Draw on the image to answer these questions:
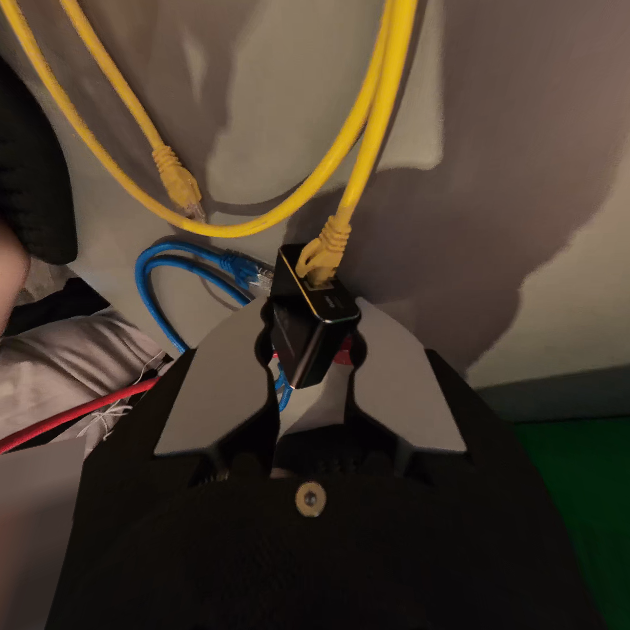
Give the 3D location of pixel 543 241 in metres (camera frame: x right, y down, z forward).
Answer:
(0.082, -0.026, 0.095)

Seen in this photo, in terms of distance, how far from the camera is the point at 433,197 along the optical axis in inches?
4.04

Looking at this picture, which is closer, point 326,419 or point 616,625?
point 616,625

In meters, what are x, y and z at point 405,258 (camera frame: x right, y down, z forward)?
(0.041, -0.026, 0.121)

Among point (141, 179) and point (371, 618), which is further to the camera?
point (141, 179)

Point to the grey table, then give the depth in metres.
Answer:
(511, 170), 0.088 metres

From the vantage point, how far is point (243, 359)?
8.9 cm

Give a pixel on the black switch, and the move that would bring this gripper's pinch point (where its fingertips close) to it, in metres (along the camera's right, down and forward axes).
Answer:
(306,341), offset (-0.002, 0.018, -0.032)

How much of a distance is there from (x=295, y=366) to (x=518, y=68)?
12.7cm

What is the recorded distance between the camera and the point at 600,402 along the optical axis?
11.9cm

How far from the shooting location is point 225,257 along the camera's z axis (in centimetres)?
16.2

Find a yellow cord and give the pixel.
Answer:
(327, 252)

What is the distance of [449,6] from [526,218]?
0.067 m

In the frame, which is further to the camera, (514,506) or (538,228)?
(538,228)

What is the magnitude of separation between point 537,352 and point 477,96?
10.5 cm

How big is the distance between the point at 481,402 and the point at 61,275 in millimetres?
1711

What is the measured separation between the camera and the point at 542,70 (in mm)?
73

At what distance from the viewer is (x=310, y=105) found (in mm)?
103

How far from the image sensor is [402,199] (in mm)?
108

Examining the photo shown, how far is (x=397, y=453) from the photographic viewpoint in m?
0.064
